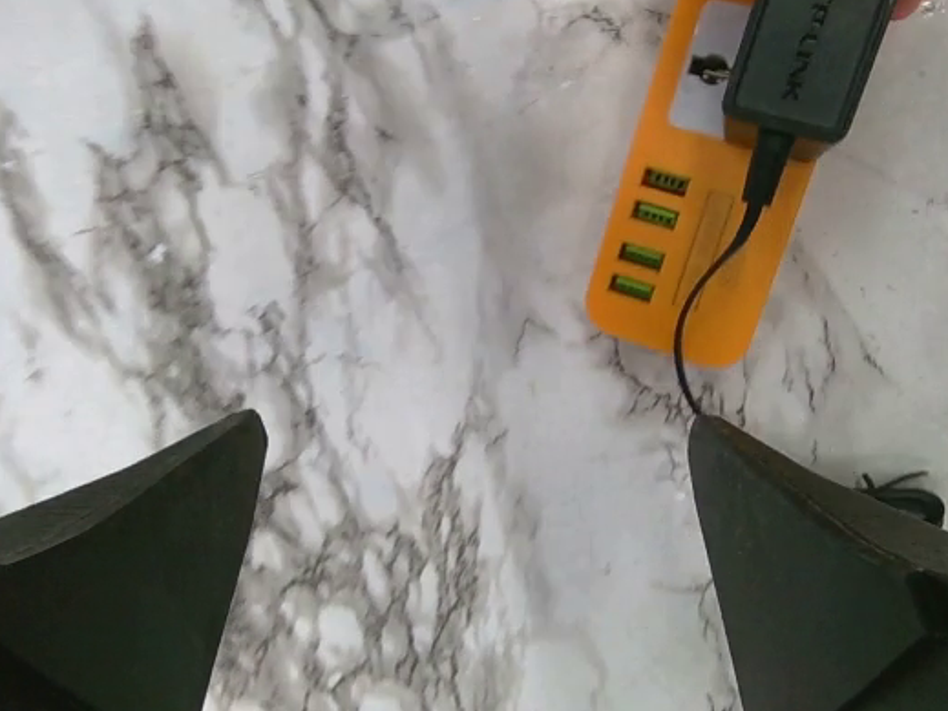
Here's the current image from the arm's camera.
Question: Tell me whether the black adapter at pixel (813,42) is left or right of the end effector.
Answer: right

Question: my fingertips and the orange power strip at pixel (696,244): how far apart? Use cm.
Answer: around 9.1 centimetres

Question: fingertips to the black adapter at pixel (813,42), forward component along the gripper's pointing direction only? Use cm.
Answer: around 5.5 centimetres

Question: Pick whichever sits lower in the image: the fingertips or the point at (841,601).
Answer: the point at (841,601)

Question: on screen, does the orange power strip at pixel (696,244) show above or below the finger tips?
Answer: above

